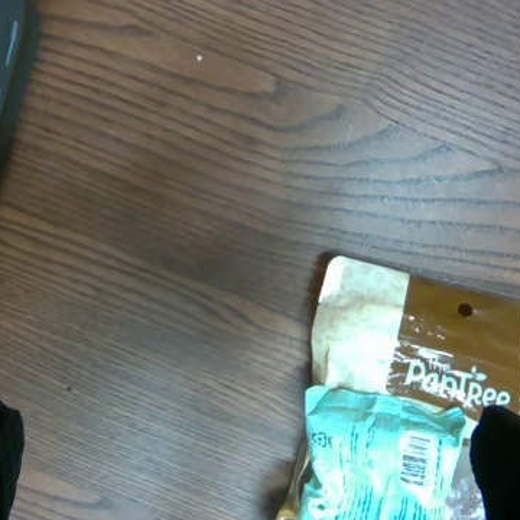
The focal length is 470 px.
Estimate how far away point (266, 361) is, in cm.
28.3
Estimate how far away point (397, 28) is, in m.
0.248
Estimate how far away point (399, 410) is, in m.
0.242
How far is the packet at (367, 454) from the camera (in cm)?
23.5
